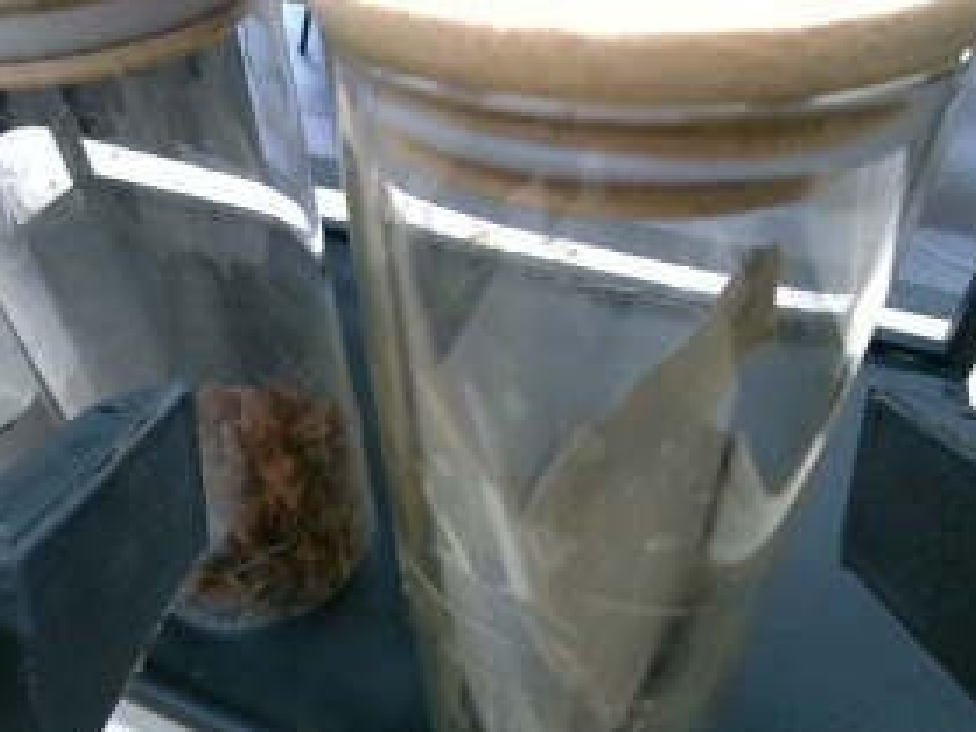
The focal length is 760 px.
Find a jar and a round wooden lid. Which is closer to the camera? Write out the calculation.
Jar: pixel (71, 68), depth ~ 10.1 cm
Round wooden lid: pixel (648, 22), depth ~ 5.7 cm
Depths: 5.7 < 10.1
Closer: round wooden lid
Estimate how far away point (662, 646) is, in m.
0.113
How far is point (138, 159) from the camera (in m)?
0.113
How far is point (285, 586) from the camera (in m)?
0.186
